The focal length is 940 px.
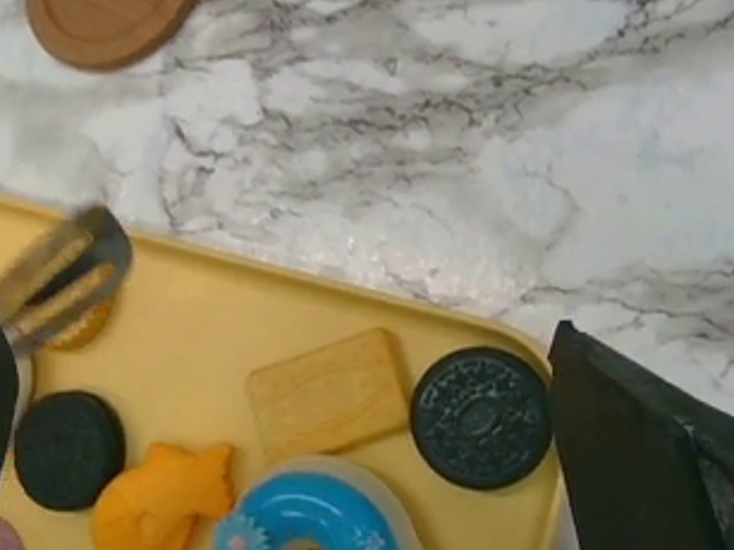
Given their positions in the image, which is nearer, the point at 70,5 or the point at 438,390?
the point at 438,390

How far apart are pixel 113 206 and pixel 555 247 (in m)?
0.181

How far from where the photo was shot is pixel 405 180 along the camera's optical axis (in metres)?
0.342

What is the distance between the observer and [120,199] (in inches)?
15.04

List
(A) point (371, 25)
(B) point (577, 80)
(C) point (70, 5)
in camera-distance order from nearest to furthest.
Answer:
(B) point (577, 80) < (A) point (371, 25) < (C) point (70, 5)

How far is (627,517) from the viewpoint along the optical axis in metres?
0.116

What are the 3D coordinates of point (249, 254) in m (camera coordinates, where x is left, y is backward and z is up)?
(0.045, -0.358, 0.008)

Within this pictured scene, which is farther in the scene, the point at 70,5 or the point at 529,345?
the point at 70,5

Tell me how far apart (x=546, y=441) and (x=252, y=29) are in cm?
19.7

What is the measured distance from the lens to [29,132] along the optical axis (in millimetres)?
404

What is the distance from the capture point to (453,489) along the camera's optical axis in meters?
0.316

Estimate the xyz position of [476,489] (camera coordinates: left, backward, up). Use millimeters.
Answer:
(-35, -303, -68)

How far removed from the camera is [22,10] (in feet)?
1.367

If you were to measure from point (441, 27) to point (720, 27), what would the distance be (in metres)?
0.096

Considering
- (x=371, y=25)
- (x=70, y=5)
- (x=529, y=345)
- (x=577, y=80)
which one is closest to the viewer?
(x=529, y=345)

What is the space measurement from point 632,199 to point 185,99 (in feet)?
0.593

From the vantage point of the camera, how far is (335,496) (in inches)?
11.78

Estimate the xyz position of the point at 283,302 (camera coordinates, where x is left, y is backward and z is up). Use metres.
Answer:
(0.031, -0.347, -0.010)

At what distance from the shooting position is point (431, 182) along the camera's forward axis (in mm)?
338

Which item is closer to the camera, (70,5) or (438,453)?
(438,453)

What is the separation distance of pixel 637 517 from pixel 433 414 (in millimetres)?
198

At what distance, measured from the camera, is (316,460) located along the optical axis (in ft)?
1.030

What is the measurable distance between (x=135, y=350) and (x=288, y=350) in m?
0.066
